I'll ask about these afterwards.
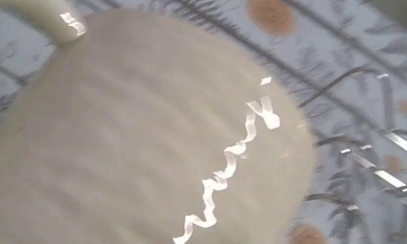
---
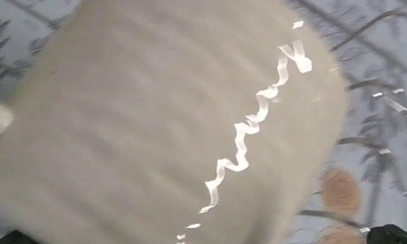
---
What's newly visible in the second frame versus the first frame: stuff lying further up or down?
down
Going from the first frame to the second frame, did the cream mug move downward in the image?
no
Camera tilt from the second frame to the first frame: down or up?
up
